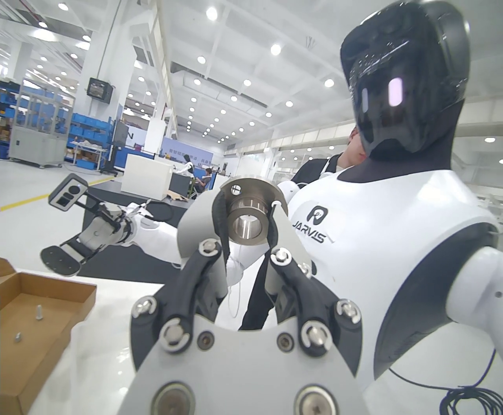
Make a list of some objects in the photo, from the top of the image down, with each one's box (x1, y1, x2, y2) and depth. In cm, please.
1. white humanoid robot: [42, 1, 503, 415], 21.1 cm
2. blue storage bin: [72, 113, 87, 123], 439.1 cm
3. blue storage bin: [70, 125, 84, 136], 449.6 cm
4. blue storage bin: [83, 129, 95, 140], 468.0 cm
5. blue storage bin: [93, 133, 108, 144], 485.4 cm
6. white box: [121, 154, 173, 201], 119.1 cm
7. blue storage bin: [76, 160, 96, 170], 510.8 cm
8. small metal bolt: [203, 240, 217, 253], 9.1 cm
9. small metal bolt: [335, 299, 361, 324], 7.1 cm
10. small metal bolt: [197, 331, 215, 351], 6.1 cm
11. small metal bolt: [277, 332, 294, 353], 6.0 cm
12. small metal bolt: [296, 386, 337, 415], 4.6 cm

